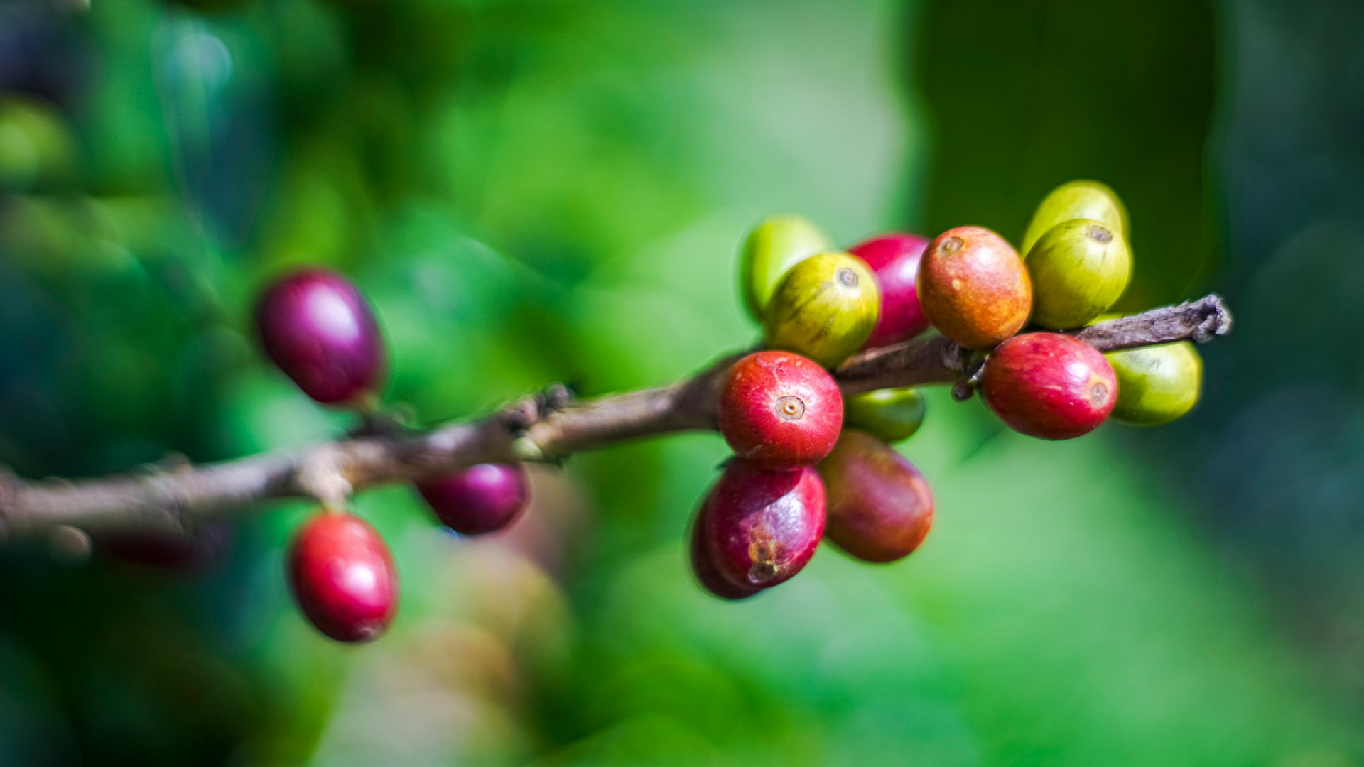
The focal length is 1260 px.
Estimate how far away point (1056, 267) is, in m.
0.119
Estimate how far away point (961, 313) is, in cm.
11.7
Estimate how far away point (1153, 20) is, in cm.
17.3
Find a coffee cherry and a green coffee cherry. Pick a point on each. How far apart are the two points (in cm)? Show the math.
Coffee cherry: pixel (1049, 385), depth ≈ 11.4 cm
Green coffee cherry: pixel (824, 307), depth ≈ 12.5 cm
Offset in the image plane ≈ 2.0 cm
Depth offset = 12.5 - 11.4 = 1.1 cm
Total distance = sqrt(offset in the image plane^2 + depth offset^2) = sqrt(2.0^2 + 1.1^2) = 2.3 cm
